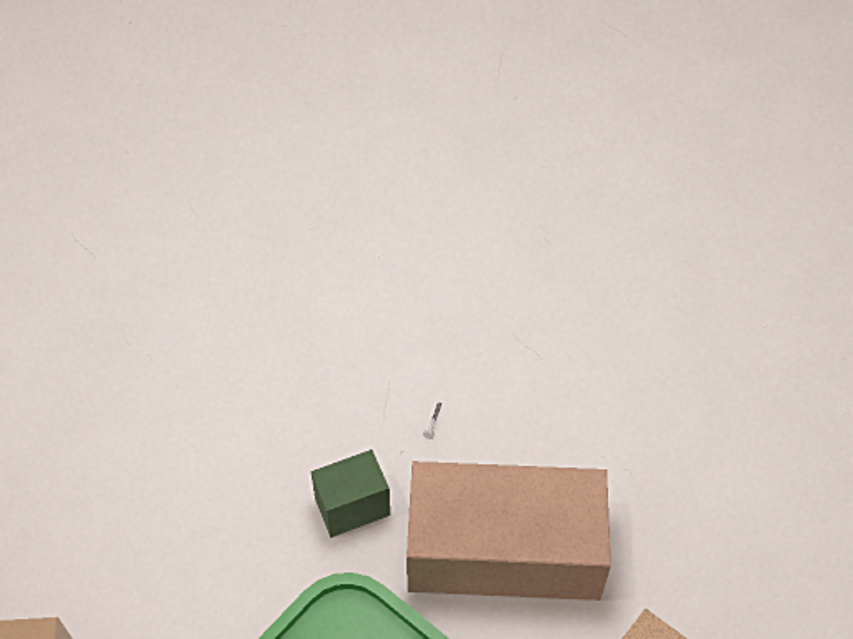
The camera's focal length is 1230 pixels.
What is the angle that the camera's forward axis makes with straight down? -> 35 degrees.
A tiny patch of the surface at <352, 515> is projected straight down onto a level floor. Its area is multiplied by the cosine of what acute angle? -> 90 degrees.
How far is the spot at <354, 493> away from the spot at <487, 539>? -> 0.082m.
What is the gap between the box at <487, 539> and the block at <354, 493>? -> 0.012m.
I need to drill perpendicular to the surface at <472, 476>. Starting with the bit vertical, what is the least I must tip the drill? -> 0 degrees.
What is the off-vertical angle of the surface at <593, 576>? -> 0 degrees.
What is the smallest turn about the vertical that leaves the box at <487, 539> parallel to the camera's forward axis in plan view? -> 88 degrees.
